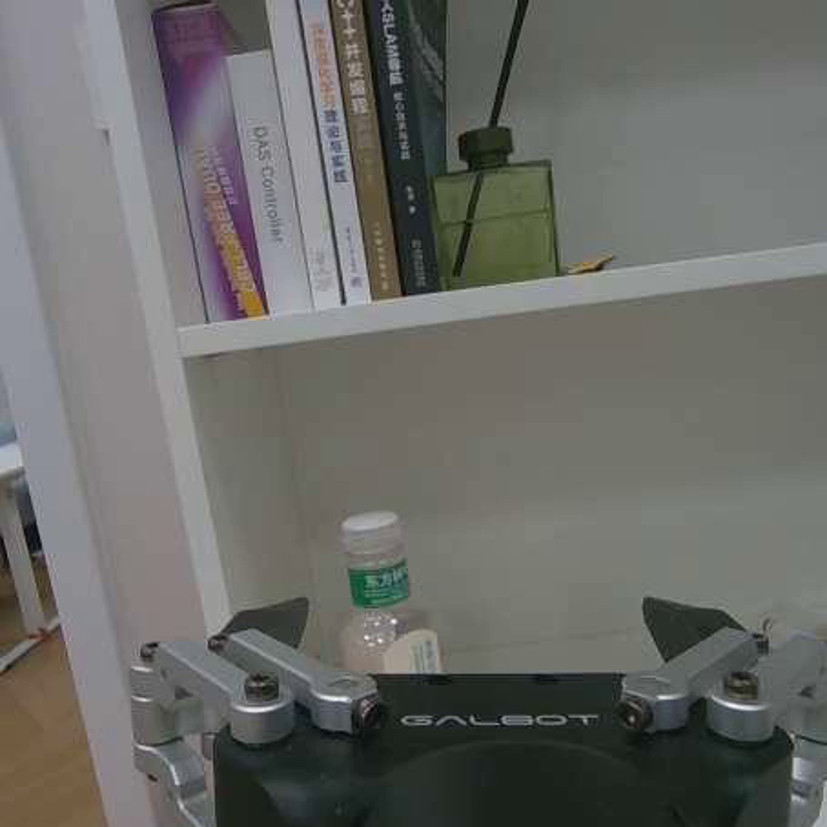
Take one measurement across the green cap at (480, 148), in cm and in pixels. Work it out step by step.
Physical size: about 4.0 cm
Opposite edges: (459, 151), (513, 144)
Size in the image = sqrt((513 - 459)^2 + (151 - 144)^2) = 54 px
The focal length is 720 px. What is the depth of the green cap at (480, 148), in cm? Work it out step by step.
Depth = focal length * physical size / size in the image = 720 * 4.0 / 54 = 53.3 cm
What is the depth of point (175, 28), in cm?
45.4
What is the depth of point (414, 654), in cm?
47.9
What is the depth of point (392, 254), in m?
0.472
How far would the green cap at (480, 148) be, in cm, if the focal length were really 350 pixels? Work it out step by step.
Depth = focal length * physical size / size in the image = 350 * 4.0 / 54 = 25.9 cm
